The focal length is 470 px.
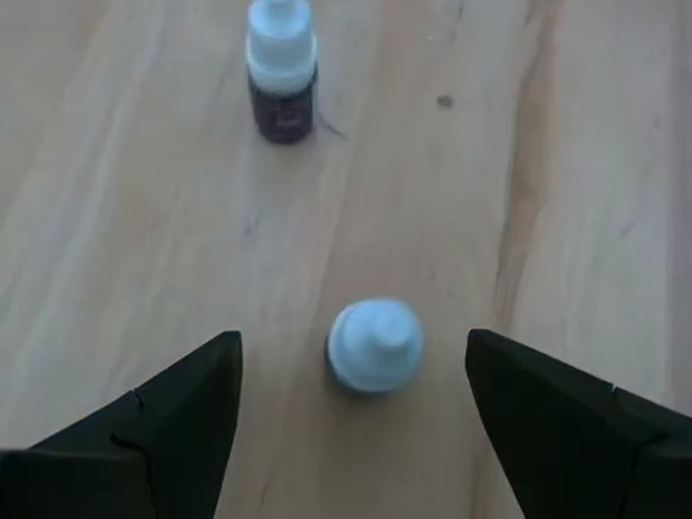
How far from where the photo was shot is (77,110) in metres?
0.140

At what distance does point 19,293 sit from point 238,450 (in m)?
0.074

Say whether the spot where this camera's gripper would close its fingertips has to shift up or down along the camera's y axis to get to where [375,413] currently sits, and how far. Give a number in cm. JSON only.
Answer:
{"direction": "down", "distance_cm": 1.9}

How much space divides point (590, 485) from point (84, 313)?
11.9 centimetres

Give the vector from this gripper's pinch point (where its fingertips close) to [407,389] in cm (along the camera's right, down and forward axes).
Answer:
(1.4, 1.4, 1.3)

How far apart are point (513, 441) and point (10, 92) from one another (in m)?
0.171

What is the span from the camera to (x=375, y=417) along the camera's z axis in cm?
11.9

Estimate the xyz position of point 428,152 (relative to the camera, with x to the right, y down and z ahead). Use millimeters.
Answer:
(25, -33, 146)

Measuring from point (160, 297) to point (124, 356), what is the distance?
18 mm

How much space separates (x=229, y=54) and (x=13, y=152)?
0.243 feet

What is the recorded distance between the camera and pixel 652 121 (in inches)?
6.19

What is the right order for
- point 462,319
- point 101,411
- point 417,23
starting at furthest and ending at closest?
point 417,23
point 462,319
point 101,411

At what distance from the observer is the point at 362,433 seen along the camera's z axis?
118 mm

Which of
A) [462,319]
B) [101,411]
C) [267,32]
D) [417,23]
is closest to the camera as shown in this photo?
[101,411]

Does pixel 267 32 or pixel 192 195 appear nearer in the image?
pixel 267 32

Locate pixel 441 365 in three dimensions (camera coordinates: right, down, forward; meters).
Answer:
(0.025, 0.028, 0.125)

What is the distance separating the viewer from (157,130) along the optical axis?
0.460 feet

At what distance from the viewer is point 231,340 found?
98 millimetres

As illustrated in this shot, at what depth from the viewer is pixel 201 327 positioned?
122 mm

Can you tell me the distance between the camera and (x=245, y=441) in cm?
11.4

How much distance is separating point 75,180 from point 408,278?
0.334 ft

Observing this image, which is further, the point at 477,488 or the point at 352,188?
the point at 352,188

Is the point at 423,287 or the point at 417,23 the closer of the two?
the point at 423,287

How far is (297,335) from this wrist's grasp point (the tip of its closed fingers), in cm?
2.0

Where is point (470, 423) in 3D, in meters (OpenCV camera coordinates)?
(0.032, 0.042, 0.121)

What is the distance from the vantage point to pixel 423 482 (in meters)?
0.115

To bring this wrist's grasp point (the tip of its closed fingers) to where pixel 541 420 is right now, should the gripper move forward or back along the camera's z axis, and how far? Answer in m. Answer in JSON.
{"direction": "back", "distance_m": 0.030}
